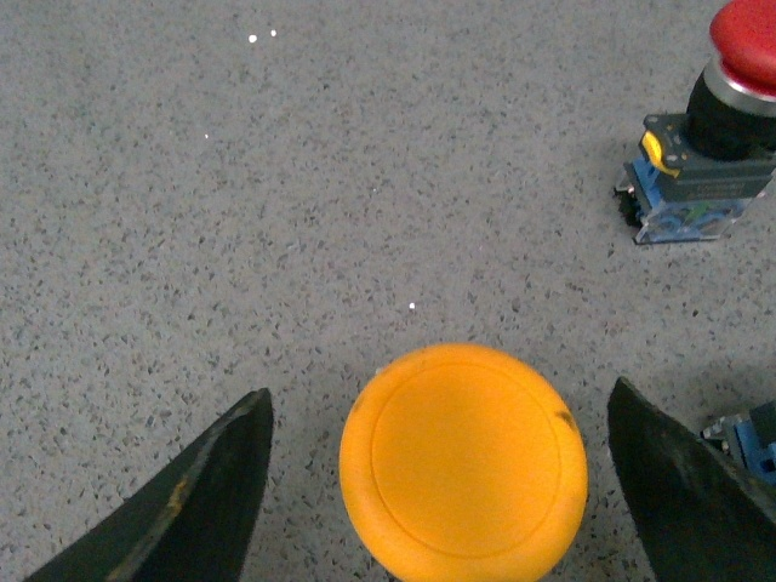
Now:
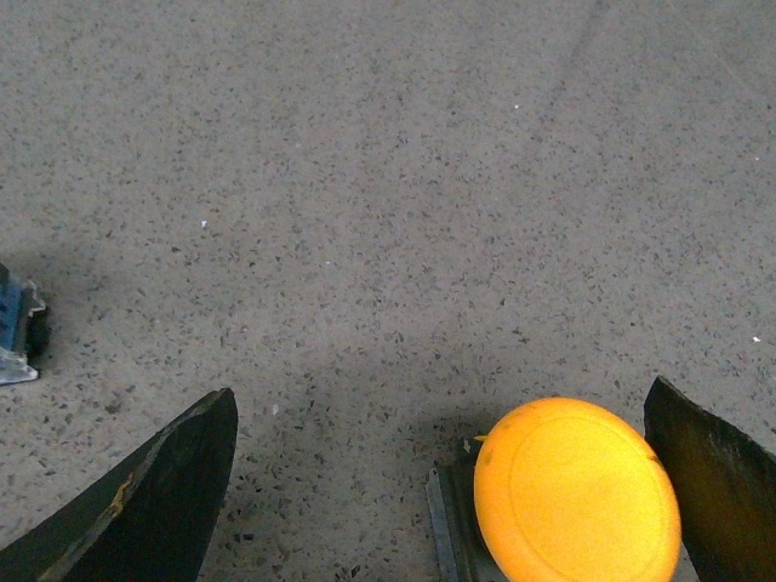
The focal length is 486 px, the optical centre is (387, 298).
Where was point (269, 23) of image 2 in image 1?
out of view
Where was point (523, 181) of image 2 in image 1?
out of view
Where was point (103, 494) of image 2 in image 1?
on the gripper
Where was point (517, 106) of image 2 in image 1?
out of view
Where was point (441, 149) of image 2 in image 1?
out of view
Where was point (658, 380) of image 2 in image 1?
on the gripper
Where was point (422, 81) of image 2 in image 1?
out of view
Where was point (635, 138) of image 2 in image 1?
out of view
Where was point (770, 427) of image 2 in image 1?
out of view
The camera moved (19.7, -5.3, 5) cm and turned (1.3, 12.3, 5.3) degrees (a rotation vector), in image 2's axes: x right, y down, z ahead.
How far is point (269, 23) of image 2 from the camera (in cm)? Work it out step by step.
In image 1: out of view, so can't triangulate
Depth ≈ 28.5 cm
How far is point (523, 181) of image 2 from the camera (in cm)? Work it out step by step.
In image 1: out of view, so can't triangulate
Depth ≈ 23.6 cm
